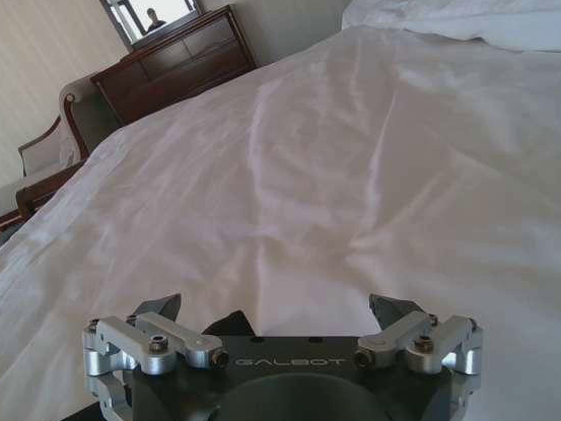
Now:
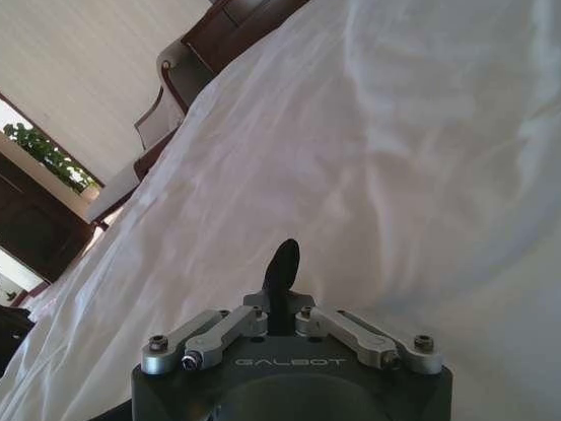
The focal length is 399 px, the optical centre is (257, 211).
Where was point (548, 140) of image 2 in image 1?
[363, 251]
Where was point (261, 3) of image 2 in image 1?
[178, 65]
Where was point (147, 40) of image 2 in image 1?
[53, 67]
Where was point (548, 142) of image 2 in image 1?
[362, 252]
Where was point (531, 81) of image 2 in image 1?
[362, 210]
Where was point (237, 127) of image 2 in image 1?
[148, 186]
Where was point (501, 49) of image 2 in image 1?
[351, 182]
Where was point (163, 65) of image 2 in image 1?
[67, 98]
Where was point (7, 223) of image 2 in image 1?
out of view
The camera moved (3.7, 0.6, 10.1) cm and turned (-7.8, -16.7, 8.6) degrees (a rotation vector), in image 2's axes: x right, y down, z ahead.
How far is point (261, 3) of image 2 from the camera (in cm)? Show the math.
Match in image 1: (178, 65)
Lens distortion: small
With the camera's turn undone = (178, 65) rotated by (7.8, 16.7, -8.6) degrees = (268, 9)
Shift in x = 268 - 261 = 7 px, too small to triangulate
Estimated depth ≈ 267.1 cm
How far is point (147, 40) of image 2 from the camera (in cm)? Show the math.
Match in image 1: (53, 67)
Lens distortion: small
With the camera's turn undone = (53, 67) rotated by (7.8, 16.7, -8.6) degrees = (156, 44)
Shift in x = 156 - 147 = 9 px, too small to triangulate
Estimated depth ≈ 341.8 cm
